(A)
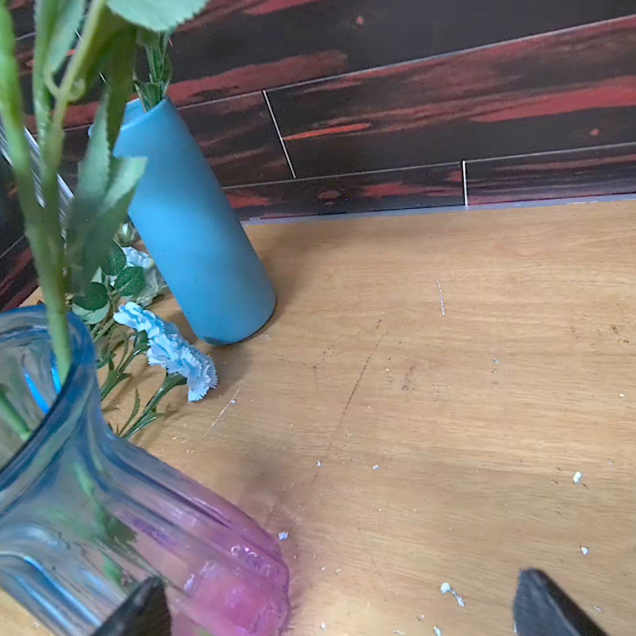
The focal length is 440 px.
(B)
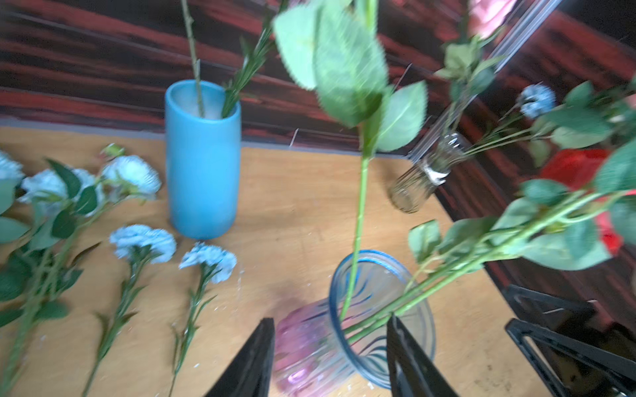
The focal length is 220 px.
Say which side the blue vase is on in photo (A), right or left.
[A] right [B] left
B
